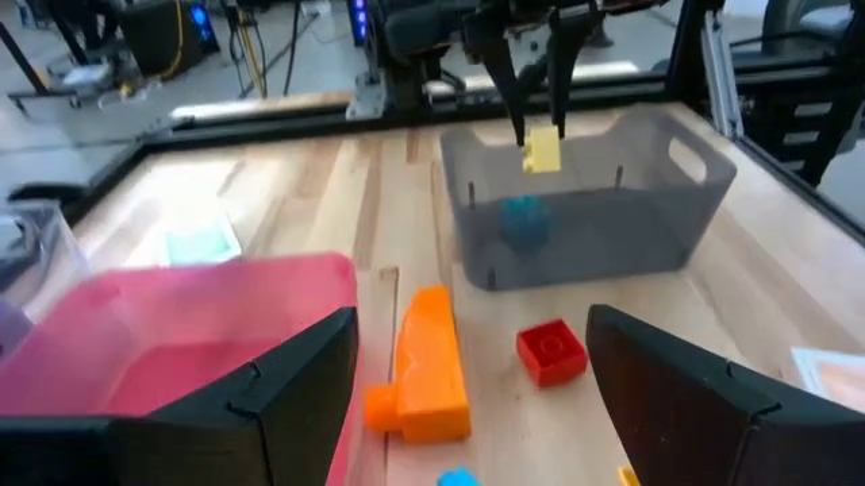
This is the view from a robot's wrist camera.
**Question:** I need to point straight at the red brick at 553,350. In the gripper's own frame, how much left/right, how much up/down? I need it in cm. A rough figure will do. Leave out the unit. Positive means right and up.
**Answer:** 6, -9

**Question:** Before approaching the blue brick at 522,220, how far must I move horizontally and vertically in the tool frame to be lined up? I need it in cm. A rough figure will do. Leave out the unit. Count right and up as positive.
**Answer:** 5, -3

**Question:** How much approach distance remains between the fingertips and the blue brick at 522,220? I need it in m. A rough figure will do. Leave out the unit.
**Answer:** 0.18

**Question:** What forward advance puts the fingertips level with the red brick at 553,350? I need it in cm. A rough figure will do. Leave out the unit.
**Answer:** 13

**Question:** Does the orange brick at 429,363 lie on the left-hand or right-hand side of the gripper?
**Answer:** left

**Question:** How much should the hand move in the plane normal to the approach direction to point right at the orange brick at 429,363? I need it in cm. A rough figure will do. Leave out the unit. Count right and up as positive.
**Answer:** -1, -9

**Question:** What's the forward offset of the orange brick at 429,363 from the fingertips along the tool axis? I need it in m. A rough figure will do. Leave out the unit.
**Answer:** 0.12

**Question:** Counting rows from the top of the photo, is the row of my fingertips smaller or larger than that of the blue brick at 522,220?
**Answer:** larger

